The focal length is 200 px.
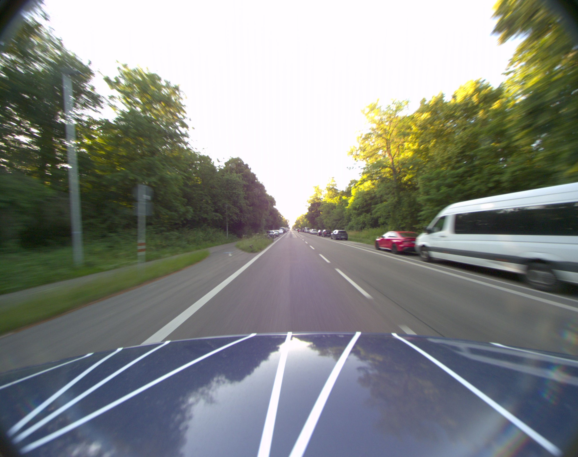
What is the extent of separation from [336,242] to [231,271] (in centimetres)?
1717

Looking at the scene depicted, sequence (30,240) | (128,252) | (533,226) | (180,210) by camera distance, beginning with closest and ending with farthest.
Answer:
(533,226) < (128,252) < (30,240) < (180,210)

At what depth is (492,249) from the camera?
6.17m

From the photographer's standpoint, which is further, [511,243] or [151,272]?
[151,272]

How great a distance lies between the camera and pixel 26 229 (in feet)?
33.3

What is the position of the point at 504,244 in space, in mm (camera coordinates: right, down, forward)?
(6151, 399, 5830)

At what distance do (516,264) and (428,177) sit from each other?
1689 centimetres

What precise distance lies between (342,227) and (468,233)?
45.1 meters

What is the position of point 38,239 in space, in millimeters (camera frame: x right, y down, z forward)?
(-18594, 682, 14999)

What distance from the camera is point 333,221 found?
56572 millimetres

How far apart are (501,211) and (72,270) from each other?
627 inches

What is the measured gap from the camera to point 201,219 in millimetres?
26510

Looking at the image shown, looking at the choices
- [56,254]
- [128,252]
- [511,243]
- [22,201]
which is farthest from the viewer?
[128,252]

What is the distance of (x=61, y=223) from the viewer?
11686 millimetres

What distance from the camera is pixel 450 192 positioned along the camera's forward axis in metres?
17.7

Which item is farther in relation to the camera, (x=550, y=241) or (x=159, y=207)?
(x=159, y=207)

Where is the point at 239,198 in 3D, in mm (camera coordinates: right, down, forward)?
(-7757, -4916, 31074)

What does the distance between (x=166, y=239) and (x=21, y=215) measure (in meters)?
7.58

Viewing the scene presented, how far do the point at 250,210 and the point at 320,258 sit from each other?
83.5ft

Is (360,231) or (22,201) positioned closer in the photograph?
(22,201)

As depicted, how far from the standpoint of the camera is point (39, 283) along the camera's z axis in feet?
23.2

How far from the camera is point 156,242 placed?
48.3ft

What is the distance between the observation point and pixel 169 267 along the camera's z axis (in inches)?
316
